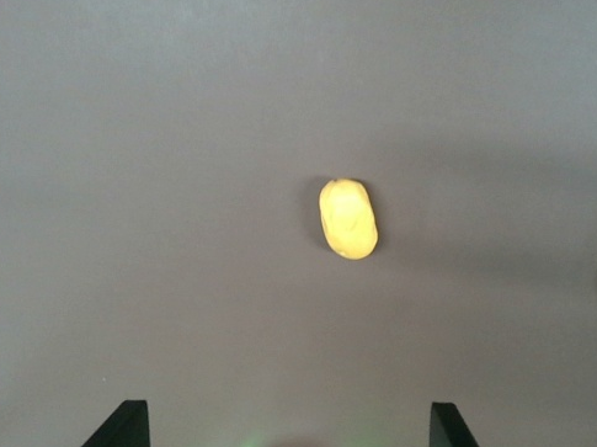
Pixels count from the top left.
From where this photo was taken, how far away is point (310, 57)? 49.2 cm
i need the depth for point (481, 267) 53.9 cm
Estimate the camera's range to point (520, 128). 49.0 cm
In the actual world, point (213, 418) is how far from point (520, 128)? 52.7 cm
